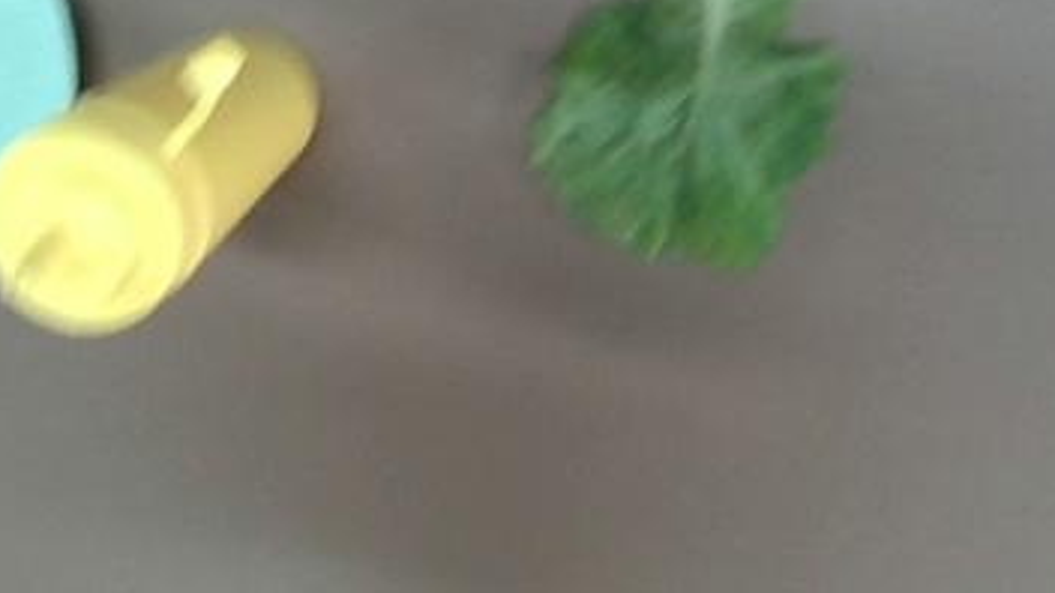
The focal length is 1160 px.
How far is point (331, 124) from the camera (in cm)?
49.1
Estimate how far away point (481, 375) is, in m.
0.525
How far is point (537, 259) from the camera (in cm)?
50.5
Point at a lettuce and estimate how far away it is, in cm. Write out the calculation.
Pixel: (690, 100)
Edge pixels: (603, 5), (829, 128)
Size in the image = sqrt((829 - 603)^2 + (128 - 5)^2) = 257 px
Real size: about 10.5 cm
Depth = focal length * real size / size in the image = 1160 * 10.5 / 257 = 47.4 cm
